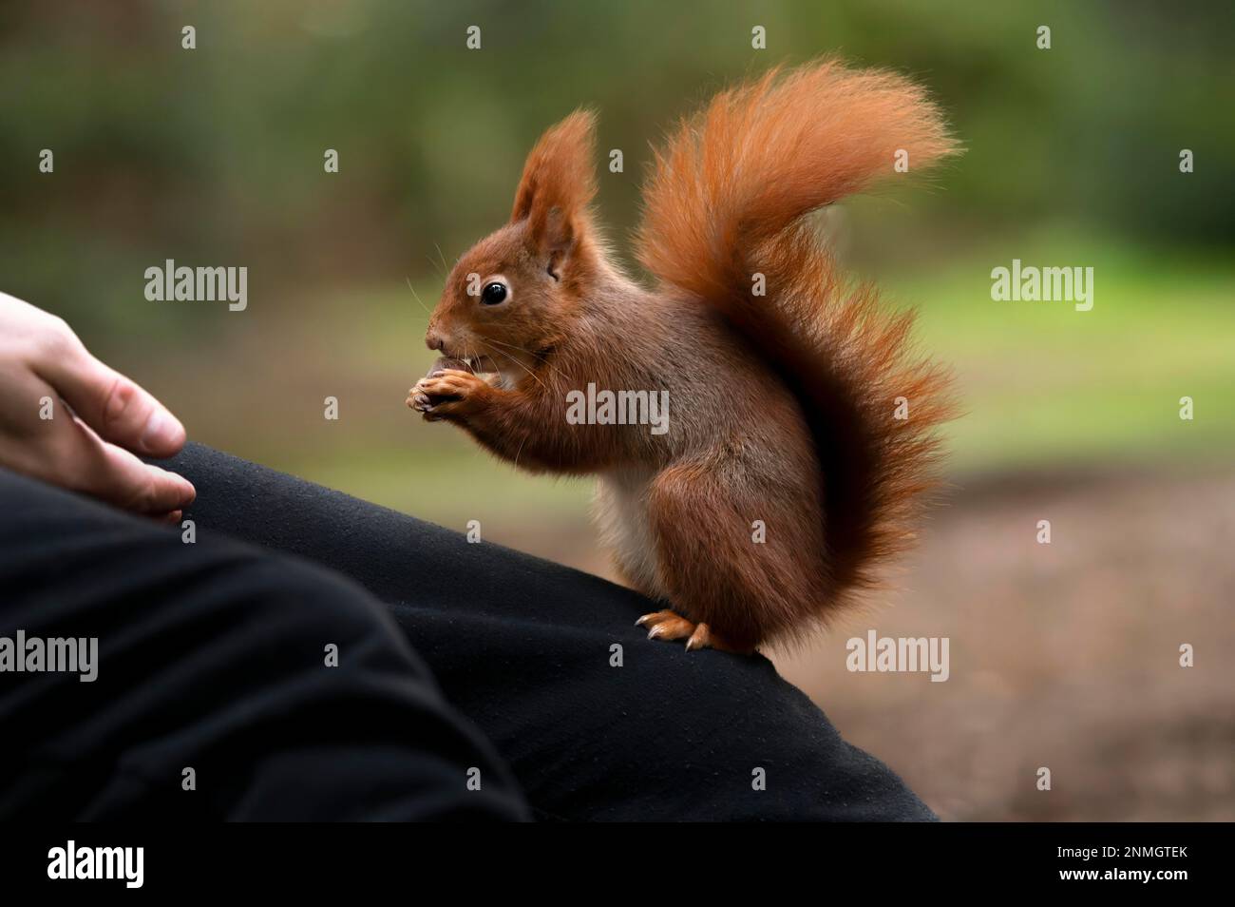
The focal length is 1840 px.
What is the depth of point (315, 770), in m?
0.375
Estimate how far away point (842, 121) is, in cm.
64.3
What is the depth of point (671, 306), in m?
0.708
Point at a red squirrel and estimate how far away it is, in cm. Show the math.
Location: (719, 357)
Opposite edges: (690, 120), (739, 649)
Size in the image = √((739 - 690)² + (649 - 120)²) = 531 px
Real size ≈ 19.5 cm
Distance from the camera = focal length · real size / size in the image = 1840 · 19.5 / 531 = 67.6 cm
